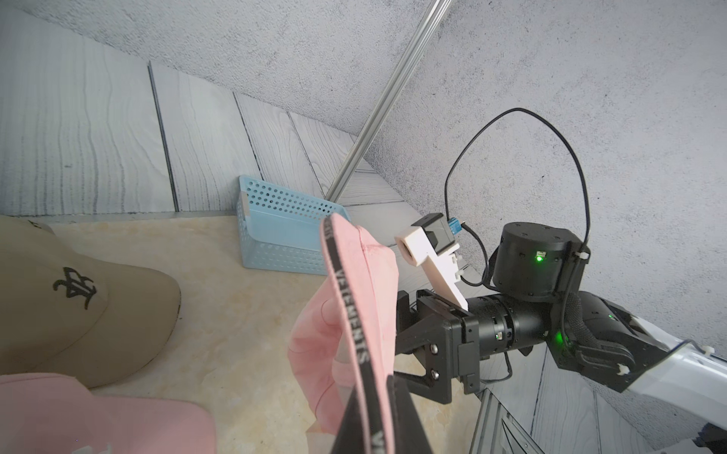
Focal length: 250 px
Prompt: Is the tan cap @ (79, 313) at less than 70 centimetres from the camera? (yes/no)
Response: yes

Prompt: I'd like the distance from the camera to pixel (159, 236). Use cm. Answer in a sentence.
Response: Looking through the camera, pixel (159, 236) is about 44 centimetres away.

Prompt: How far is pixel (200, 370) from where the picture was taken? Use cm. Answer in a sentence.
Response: Looking through the camera, pixel (200, 370) is about 35 centimetres away.

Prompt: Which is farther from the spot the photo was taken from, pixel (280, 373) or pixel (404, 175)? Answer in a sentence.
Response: Depth comparison of pixel (280, 373) and pixel (404, 175): the farther is pixel (404, 175).

